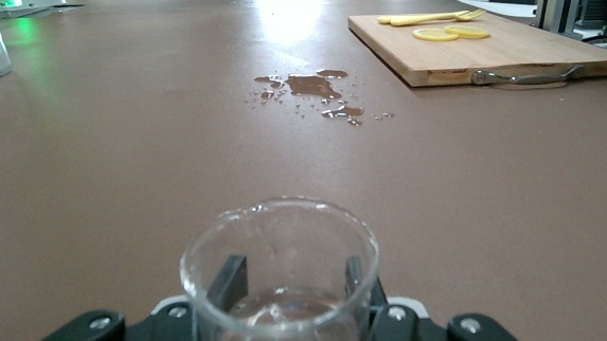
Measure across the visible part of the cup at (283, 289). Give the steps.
Physical size: about 5.3 cm
Edges: (184, 289), (371, 289)
Size in pixels = 371 - 184 = 187 px
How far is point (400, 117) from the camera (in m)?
0.330
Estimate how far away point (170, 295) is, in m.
0.166
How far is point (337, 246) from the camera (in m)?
0.144
